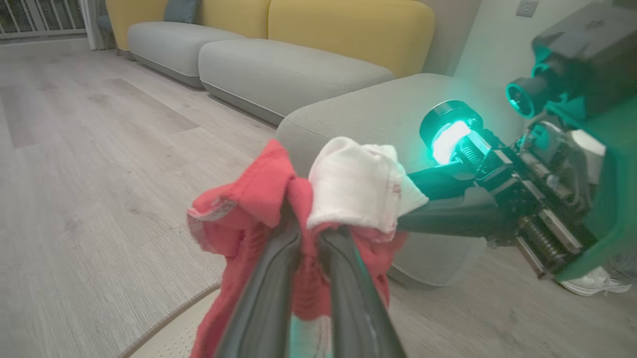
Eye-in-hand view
Operator: Need depth of the spot at pixel 347,119 from the camera. Tell me briefly.
Robot: Close to 0.6m.
Operator: Which one is more distant from the lens: the spot at pixel 156,105 or the spot at pixel 287,138? Tell me briefly.
Robot: Probably the spot at pixel 156,105.
Operator: Compute the norm of the vector from the spot at pixel 104,101 to the spot at pixel 156,105. Tell me briefly.
Robot: Around 0.3m, point to point.
Operator: I'm trying to figure out how much farther back the spot at pixel 259,17 is than the spot at pixel 104,101. Any idea? Tell me briefly.
Robot: 0.4m more distance.
Operator: how far apart the spot at pixel 58,40 and the spot at pixel 347,119
Answer in a sentence.
Robot: They're about 3.8m apart.
Operator: How far does the spot at pixel 72,49 lie from the point of view of this shot? Tell me briefly.
Robot: 2.7m or so.
Operator: From where this photo was taken, how far away is the spot at pixel 58,40? Answer in a sentence.
Robot: The camera is 2.5m from the spot at pixel 58,40.
